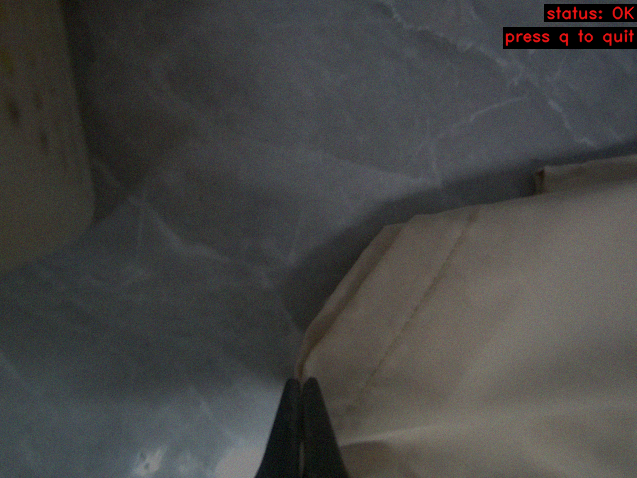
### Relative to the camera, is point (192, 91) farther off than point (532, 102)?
no

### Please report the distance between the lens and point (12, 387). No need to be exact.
4 inches

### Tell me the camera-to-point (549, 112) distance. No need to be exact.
7 inches

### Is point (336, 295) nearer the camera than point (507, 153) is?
yes

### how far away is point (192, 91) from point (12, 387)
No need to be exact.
5 inches

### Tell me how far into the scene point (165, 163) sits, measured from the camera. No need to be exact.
5 inches

